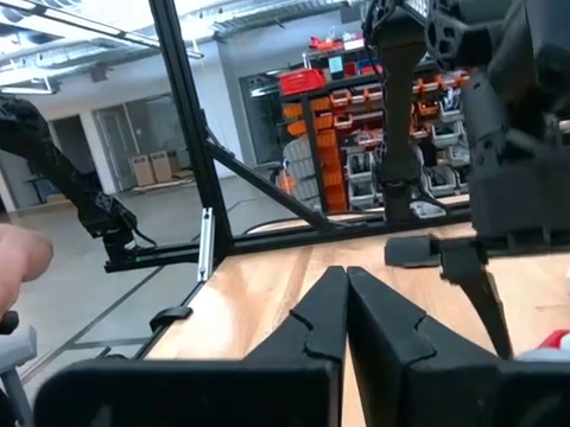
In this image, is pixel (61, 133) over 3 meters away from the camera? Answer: Yes
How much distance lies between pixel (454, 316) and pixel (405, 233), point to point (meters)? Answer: Approximately 0.29 meters
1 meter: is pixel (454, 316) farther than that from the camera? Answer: No
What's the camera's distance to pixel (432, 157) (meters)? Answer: Approximately 2.06 meters
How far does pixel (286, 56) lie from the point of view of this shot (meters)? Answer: Approximately 4.75 meters
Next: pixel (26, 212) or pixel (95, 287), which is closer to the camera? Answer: Pixel (95, 287)
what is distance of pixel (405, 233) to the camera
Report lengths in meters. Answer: Approximately 0.70 meters
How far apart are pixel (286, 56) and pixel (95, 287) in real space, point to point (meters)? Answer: Approximately 3.37 meters
